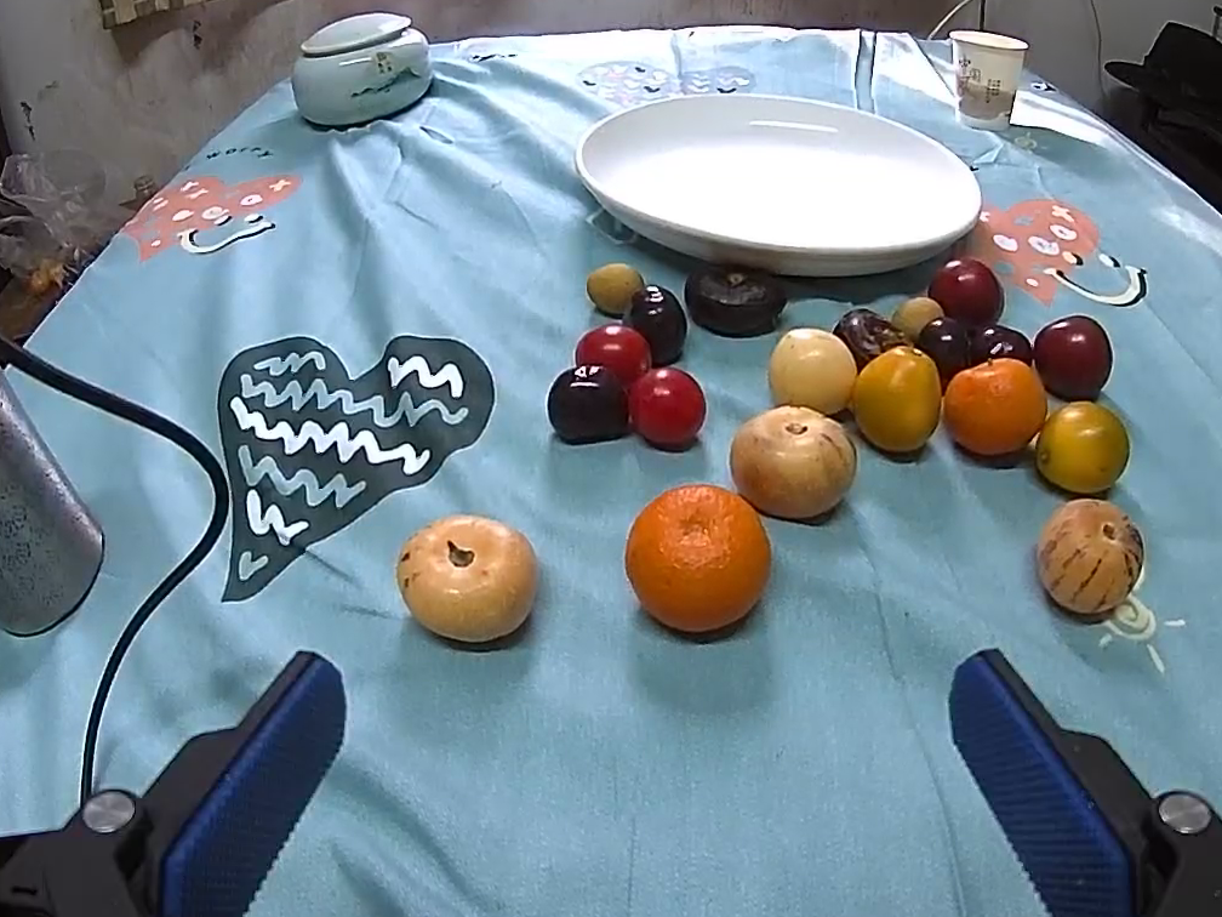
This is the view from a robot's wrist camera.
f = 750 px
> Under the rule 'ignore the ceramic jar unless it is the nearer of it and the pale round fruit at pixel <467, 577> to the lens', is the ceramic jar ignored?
Yes
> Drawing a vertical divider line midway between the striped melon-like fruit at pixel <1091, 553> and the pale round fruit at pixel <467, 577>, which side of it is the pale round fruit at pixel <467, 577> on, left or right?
Left
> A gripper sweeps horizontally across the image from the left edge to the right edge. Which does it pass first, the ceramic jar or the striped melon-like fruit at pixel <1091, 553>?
The ceramic jar
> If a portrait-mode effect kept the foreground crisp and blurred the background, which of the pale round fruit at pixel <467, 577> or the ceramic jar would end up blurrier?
The ceramic jar
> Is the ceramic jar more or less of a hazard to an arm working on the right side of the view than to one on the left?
Less
